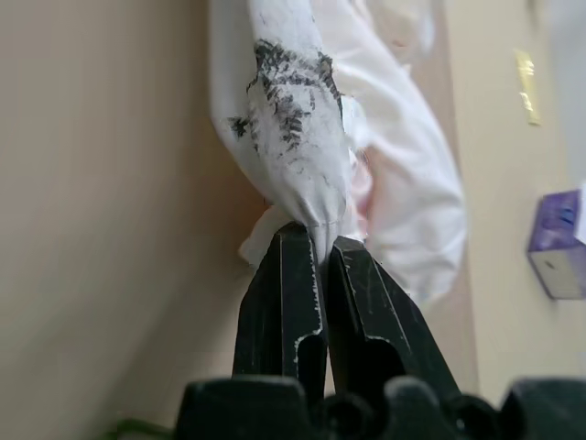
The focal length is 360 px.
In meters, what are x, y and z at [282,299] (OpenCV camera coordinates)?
(-0.001, 0.014, 0.064)

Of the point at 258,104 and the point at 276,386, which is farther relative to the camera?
the point at 258,104

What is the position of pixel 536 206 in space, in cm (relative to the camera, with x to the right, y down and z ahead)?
(34.0, -1.9, 49.6)

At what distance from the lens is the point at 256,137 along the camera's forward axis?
8.2cm

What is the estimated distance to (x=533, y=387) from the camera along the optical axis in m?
0.05

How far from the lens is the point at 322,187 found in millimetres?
80

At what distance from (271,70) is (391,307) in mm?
56

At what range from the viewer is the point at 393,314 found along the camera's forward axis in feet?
0.21

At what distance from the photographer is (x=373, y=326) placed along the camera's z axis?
0.06 m

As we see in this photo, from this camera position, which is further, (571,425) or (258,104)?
(258,104)

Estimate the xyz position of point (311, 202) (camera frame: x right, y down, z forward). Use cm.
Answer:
(0.5, -0.4, 7.9)

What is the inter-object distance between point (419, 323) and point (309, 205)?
0.03m

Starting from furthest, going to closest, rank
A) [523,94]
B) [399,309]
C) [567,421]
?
[523,94], [399,309], [567,421]

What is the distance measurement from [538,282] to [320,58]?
1.668ft

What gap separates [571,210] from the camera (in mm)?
451

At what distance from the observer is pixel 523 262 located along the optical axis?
0.44 m

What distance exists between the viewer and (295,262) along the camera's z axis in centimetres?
7.1

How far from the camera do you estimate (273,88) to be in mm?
79

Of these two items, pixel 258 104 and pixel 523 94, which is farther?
pixel 523 94

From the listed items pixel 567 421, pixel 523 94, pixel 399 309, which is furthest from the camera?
pixel 523 94

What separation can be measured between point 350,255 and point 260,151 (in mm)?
31

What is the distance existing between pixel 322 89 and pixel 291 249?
0.121 feet
